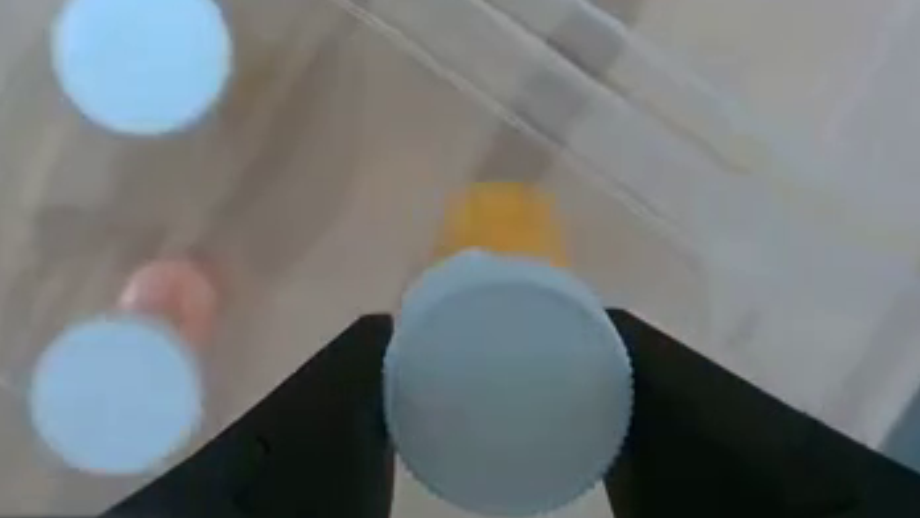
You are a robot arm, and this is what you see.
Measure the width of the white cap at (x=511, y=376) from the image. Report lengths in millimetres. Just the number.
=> 25
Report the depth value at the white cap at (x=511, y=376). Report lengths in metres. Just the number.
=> 0.085
